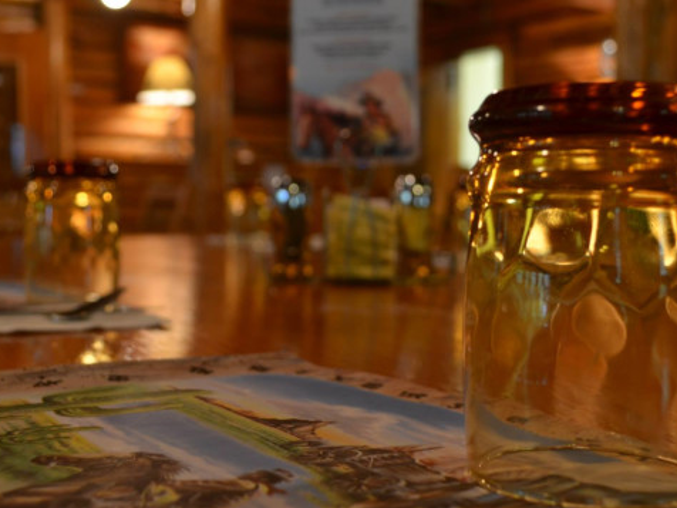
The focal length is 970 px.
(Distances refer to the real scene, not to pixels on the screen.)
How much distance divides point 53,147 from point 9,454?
9588 mm

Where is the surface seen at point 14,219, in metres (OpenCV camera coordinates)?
(-1.41, -0.15, 4.24)

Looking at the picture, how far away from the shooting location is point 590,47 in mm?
10027

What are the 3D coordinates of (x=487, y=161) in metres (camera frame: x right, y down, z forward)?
(0.06, -0.04, 0.43)

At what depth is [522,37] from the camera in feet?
34.6

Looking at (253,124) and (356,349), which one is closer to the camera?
(356,349)

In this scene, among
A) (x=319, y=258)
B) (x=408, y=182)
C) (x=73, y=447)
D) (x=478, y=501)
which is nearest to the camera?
(x=478, y=501)

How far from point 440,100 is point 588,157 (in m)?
12.0

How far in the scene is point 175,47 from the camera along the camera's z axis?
1008cm

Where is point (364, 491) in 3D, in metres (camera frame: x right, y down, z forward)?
(0.01, 0.09, 0.36)

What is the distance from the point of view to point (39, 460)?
396mm

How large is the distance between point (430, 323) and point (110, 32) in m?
9.64

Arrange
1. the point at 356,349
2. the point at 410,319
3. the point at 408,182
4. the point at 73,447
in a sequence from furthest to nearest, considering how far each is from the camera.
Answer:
1. the point at 408,182
2. the point at 410,319
3. the point at 356,349
4. the point at 73,447

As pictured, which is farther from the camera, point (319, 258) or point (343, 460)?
point (319, 258)

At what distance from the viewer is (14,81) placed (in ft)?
34.2

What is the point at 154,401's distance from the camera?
1.71 feet

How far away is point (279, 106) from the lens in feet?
35.4

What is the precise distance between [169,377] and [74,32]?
984 centimetres

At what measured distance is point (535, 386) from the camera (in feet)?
1.35

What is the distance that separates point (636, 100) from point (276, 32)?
10674 millimetres

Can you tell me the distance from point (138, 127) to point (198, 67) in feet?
13.3

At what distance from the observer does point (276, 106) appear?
1079 cm
